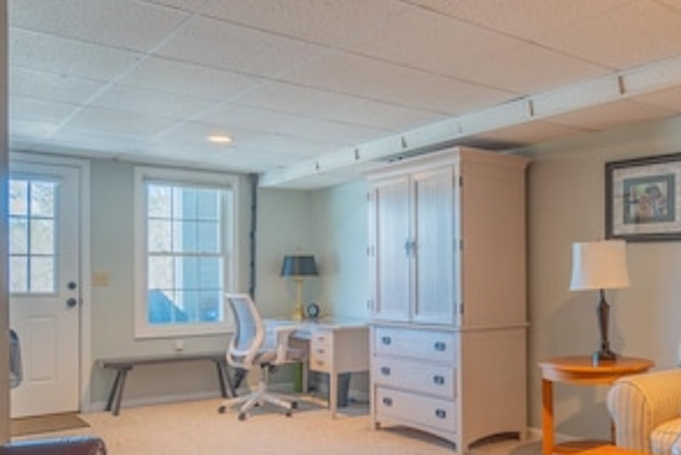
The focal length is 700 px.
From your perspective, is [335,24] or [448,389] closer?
[335,24]

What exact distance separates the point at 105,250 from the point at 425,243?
3114 millimetres

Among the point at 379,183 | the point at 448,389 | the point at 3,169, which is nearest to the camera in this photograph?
the point at 3,169

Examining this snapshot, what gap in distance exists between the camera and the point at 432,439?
15.6 ft

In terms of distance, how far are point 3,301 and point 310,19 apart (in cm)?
160

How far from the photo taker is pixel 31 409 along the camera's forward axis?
6.16m

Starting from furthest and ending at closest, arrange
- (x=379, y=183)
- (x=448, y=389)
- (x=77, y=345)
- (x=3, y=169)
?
(x=77, y=345) > (x=379, y=183) > (x=448, y=389) > (x=3, y=169)

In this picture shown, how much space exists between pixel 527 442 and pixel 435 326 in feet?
3.38

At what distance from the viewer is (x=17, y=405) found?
610 cm

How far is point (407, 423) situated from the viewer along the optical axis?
15.9ft

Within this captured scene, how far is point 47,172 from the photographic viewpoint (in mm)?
6371

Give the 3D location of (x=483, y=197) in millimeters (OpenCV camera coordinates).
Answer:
(968, -191, 4672)

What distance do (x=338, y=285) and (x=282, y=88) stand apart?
3.30m

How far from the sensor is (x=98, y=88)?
4304 mm

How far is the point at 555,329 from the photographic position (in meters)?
4.61

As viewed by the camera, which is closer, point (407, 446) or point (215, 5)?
point (215, 5)

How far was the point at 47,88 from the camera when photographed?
4.34 metres

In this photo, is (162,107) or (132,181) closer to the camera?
(162,107)

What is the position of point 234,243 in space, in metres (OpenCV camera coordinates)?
(-0.97, 0.20, 7.14)

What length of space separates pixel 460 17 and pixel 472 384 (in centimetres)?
241

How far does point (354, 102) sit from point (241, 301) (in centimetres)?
236

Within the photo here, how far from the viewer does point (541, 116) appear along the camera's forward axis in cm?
405

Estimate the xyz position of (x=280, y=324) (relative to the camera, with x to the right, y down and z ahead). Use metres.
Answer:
(-0.51, 0.90, 6.48)
